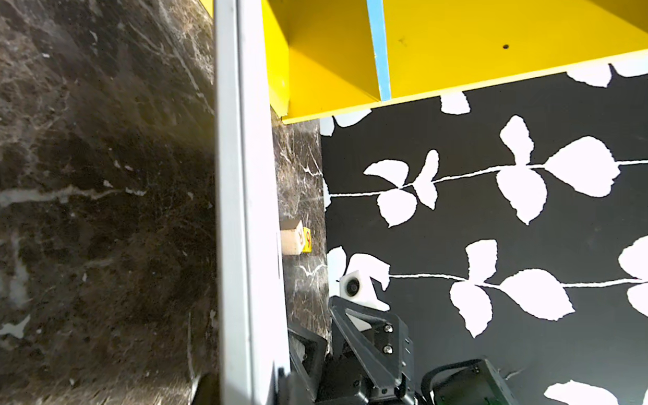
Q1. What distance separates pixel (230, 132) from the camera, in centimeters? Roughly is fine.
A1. 8 centimeters

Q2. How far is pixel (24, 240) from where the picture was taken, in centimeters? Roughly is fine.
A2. 12 centimeters

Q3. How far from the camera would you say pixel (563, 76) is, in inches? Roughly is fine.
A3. 31 inches

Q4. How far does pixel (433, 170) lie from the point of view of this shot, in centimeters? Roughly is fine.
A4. 80 centimeters

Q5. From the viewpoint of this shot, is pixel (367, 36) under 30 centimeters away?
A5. No

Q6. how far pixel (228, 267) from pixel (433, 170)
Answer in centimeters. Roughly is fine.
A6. 77 centimeters

